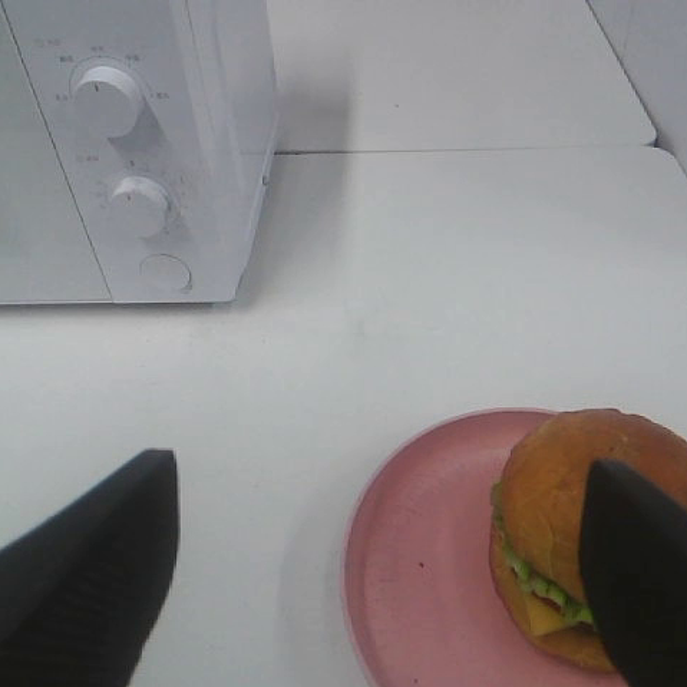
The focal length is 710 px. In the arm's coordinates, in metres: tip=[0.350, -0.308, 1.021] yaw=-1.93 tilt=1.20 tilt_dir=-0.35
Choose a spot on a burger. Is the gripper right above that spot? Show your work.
Burger: pixel (560, 495)
Going straight down, the gripper lands: below the picture
Gap right in the picture ≈ 0.067 m
Gap up in the picture ≈ 0.091 m
Picture right, in the arm's axes = (cos(yaw), sin(yaw)) = (cos(-1.93), sin(-1.93)) = (-0.352, -0.936)
Picture up, in the arm's axes = (-sin(yaw), cos(yaw)) = (0.936, -0.352)
Move = gap right × picture right + gap up × picture up = 0.067 × (-0.352, -0.936) + 0.091 × (0.936, -0.352) = (0.062, -0.095) m
Goal = tip + move = (0.350, -0.308) + (0.062, -0.095) = (0.412, -0.403) m
Length of the move = √(0.062² + (-0.095)²) = 0.113 m
Lined up (within 0.02 m)? 0.113 ≥ 0.02, so no
